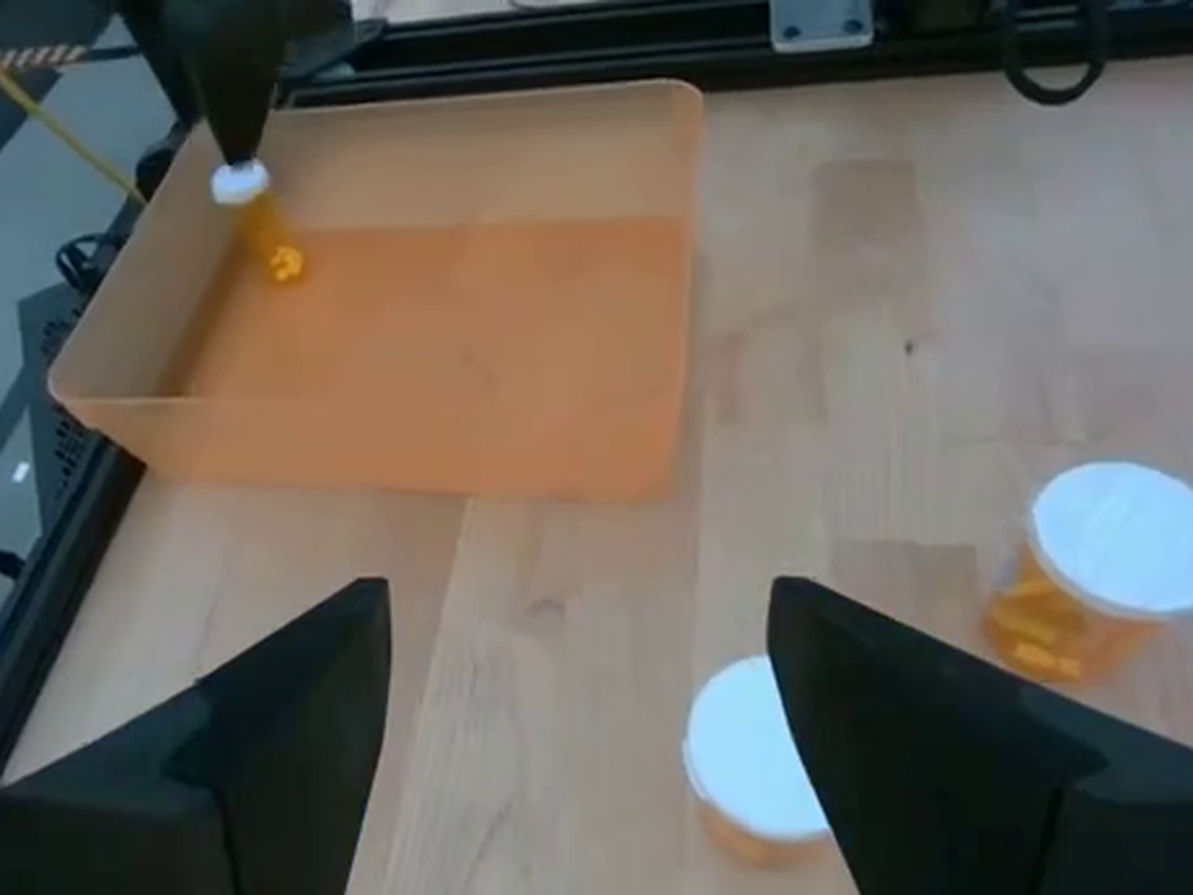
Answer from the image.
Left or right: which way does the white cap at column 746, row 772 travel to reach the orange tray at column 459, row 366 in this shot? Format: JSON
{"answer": "left"}

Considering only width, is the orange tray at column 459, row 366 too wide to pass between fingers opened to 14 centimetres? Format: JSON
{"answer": true}

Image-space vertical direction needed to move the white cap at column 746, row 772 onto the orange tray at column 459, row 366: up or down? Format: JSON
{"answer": "up"}

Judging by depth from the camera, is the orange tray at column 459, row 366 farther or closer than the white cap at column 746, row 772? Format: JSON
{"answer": "farther"}

